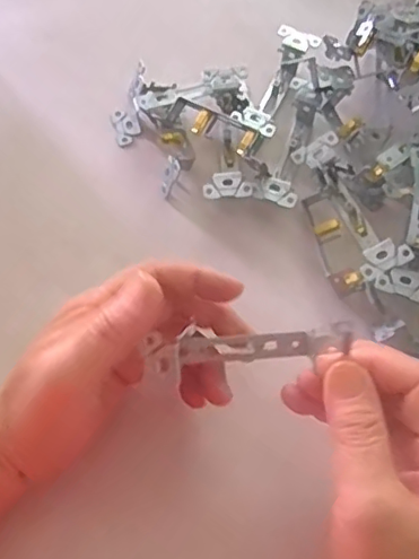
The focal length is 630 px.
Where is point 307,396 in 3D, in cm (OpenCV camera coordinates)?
(5.0, 6.0, 32.4)

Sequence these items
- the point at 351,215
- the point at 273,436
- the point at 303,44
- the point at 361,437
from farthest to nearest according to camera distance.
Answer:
1. the point at 303,44
2. the point at 351,215
3. the point at 273,436
4. the point at 361,437

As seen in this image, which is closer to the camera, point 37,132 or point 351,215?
point 351,215

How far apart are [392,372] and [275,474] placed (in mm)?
114

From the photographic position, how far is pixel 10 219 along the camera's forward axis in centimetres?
44.2

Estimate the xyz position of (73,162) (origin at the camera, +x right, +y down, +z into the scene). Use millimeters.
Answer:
(-101, -88, 463)

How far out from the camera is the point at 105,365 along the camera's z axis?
0.297 metres

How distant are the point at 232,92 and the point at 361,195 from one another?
118mm

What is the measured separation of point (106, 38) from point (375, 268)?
28.8cm

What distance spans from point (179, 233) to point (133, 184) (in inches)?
2.10

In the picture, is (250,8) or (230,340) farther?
(250,8)

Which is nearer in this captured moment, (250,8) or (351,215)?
(351,215)

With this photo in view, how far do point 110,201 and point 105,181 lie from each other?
0.058 feet

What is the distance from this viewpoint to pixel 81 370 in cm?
29.2

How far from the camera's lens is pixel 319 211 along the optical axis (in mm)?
432

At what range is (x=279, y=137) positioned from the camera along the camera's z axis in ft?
1.536

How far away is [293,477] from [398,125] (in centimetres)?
25.4

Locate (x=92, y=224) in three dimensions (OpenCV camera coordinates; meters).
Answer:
(-0.083, -0.039, 0.441)

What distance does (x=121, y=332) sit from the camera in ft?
0.964

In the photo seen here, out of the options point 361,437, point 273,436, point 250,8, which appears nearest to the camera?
point 361,437

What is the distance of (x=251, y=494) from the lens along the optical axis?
370 millimetres

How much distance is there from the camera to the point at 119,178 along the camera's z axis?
0.455m

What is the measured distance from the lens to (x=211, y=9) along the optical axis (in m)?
0.522
